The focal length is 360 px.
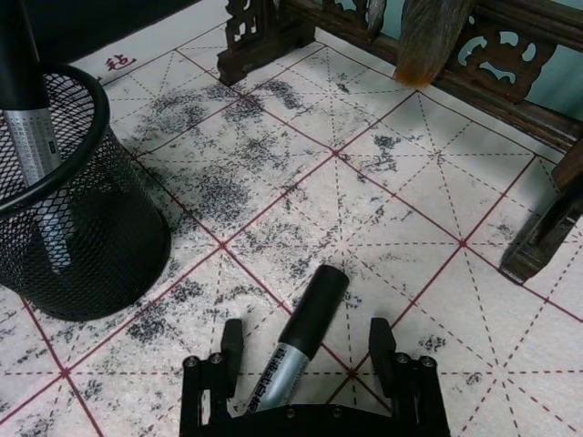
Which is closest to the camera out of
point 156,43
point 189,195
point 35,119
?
point 35,119

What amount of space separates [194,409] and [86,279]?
0.088 meters

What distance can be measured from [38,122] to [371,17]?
184mm

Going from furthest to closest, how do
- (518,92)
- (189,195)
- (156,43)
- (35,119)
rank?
(156,43)
(189,195)
(518,92)
(35,119)

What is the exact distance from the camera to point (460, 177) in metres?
0.239

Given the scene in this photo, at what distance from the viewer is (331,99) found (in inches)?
11.27

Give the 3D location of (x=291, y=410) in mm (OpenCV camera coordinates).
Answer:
(0, 56, 104)

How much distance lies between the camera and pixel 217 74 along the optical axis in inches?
12.16

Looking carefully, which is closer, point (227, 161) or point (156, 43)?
point (227, 161)

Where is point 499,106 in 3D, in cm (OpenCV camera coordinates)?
(11.5, -6.1, 19.4)

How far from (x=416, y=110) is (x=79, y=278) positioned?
0.251 meters

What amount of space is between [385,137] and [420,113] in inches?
1.58

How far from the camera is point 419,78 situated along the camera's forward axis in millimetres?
194

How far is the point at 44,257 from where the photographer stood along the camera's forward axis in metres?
0.147

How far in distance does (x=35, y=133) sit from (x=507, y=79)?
0.759ft

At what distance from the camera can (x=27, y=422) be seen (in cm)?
16.5

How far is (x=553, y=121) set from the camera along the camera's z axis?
0.595 ft

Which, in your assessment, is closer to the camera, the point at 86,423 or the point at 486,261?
the point at 86,423

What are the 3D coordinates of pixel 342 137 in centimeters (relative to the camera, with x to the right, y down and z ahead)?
(3.9, -5.9, 26.2)

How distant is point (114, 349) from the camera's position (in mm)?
184

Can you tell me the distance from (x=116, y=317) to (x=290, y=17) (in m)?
0.260

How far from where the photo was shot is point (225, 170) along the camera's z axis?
0.248 m
